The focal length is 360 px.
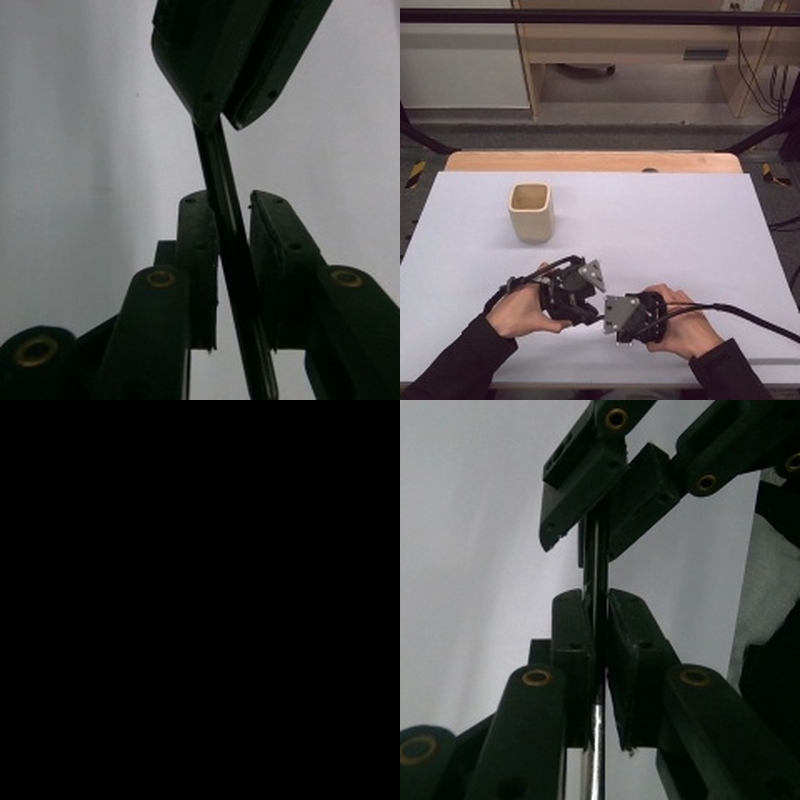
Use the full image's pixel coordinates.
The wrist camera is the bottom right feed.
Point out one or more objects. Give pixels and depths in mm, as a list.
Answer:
- thin black rod (594, 567): 95 mm

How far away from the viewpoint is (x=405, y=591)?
0.536ft

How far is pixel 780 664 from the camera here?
32.3 centimetres

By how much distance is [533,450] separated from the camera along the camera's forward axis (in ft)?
0.62

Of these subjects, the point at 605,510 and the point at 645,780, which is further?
the point at 645,780

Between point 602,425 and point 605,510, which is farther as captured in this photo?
point 605,510

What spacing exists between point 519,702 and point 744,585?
12.53 inches

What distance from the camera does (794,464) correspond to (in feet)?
0.33

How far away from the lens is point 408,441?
0.571 ft

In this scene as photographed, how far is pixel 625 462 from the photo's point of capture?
0.08 meters

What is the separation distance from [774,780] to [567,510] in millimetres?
75

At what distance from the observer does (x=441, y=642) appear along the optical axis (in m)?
0.16

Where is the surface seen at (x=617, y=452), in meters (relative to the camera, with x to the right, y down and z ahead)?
(0.004, -0.034, 0.083)

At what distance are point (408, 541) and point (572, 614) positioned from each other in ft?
0.40

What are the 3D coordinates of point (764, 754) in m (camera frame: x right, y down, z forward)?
(0.022, 0.021, 0.052)

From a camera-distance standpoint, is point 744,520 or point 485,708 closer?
point 485,708

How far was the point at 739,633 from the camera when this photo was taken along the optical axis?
0.34 metres

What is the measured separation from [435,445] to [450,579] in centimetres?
7.1
